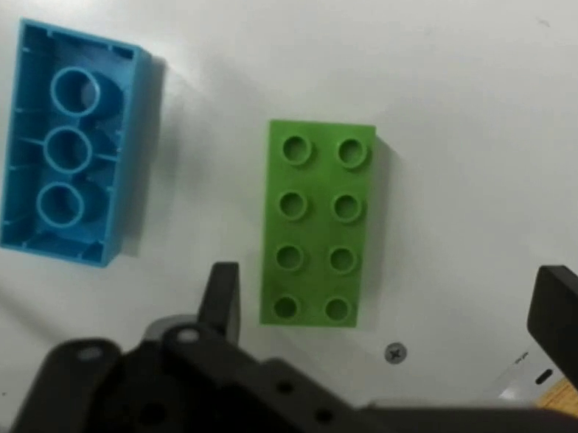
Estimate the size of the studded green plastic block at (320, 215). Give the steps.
Actual span ≈ 6.5 cm
Edge pixels: (315, 326), (325, 122)
Span in the image = √((325 − 315)² + (326 − 122)²) = 204 px
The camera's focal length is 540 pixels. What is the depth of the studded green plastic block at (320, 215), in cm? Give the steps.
Distance = focal length × actual span / span in the image = 540 × 6.5 / 204 = 17.2 cm
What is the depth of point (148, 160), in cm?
17.7
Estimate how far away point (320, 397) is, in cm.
8.8
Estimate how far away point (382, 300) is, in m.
0.193
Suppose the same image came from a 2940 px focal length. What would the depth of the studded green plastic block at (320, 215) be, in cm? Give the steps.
Distance = focal length × actual span / span in the image = 2940 × 6.5 / 204 = 93.7 cm
